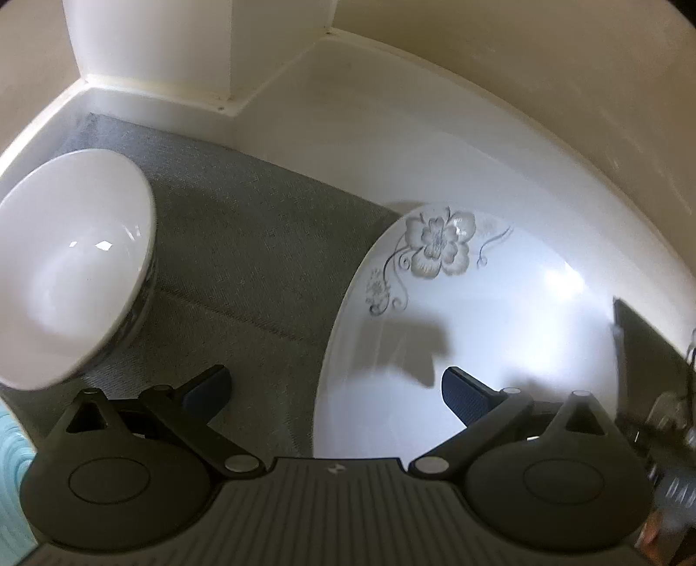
Query: Compared with the surface at (196, 242), is the surface at (478, 427) farther from the camera? Yes or no?
Result: No
Query: Compared with the surface at (160, 419), is the surface at (286, 277) farther from the camera? Yes or no?
Result: Yes
Query: Compared with the surface at (147, 340), is the surface at (245, 240) farther from the camera? Yes or no?
Result: Yes
Query: Estimate depth: the surface at (494, 133).
Result: Around 0.306m
Query: Estimate the true distance between the surface at (494, 133) and the surface at (160, 419).
Result: Around 0.387m
